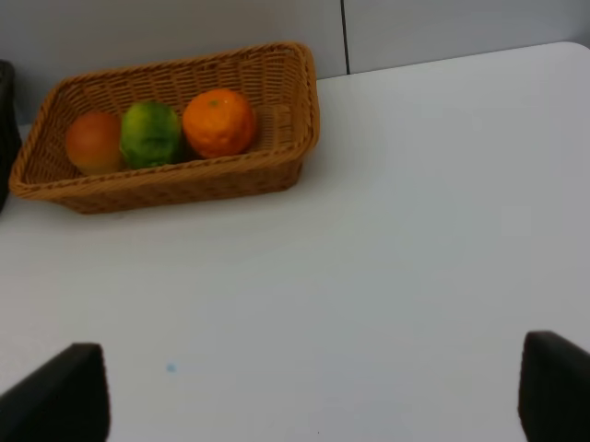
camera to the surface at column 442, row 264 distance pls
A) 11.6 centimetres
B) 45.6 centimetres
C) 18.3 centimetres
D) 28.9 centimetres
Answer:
B
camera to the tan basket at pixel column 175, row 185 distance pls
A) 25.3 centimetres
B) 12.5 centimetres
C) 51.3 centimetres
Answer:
C
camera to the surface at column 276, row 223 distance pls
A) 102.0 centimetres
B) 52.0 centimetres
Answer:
B
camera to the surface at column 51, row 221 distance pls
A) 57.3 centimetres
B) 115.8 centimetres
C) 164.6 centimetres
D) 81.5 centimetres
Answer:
A
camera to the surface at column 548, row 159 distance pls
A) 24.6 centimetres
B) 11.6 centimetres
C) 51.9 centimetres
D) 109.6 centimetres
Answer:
C
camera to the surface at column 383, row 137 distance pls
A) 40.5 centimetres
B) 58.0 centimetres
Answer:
B
